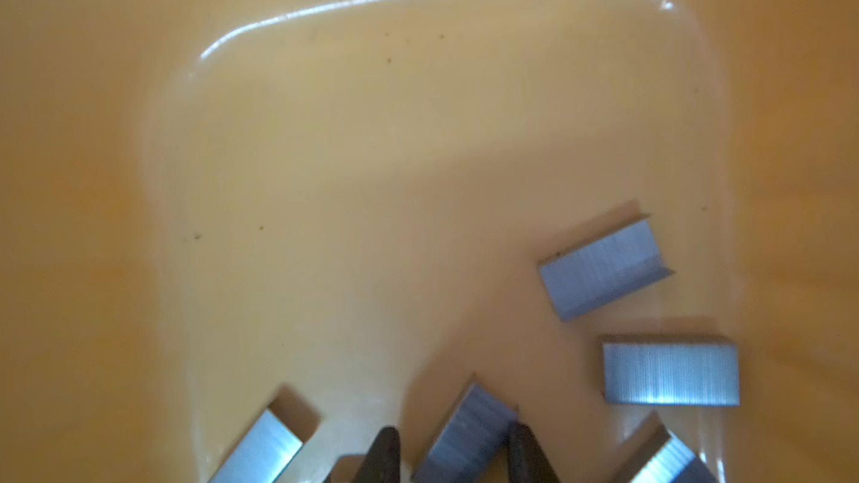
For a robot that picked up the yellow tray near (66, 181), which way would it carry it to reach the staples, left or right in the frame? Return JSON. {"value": "right"}
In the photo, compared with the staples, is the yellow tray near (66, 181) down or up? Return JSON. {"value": "up"}
